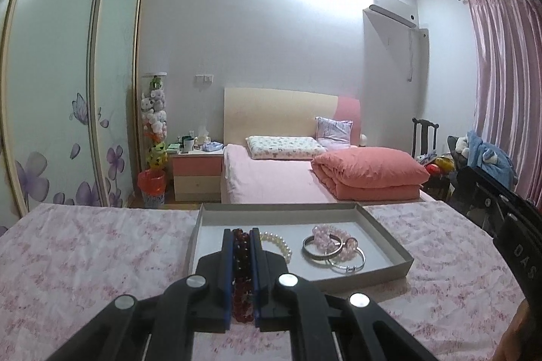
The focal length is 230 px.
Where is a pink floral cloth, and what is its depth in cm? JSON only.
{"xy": [64, 261], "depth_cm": 27.9}
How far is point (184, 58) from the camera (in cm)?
197.6
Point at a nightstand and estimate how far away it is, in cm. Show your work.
Location: (196, 170)
Endpoints: (196, 150), (197, 201)
Size in the image = √((197 − 196)² + (201 − 150)²) = 51 px
Actual size ≈ 46.8 cm
Distance = focal length × actual size ÷ size in the image = 230 × 46.8 ÷ 51 = 211.1 cm
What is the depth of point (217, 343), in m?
0.199
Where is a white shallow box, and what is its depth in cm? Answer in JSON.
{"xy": [293, 222], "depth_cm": 43.8}
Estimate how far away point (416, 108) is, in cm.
237.4
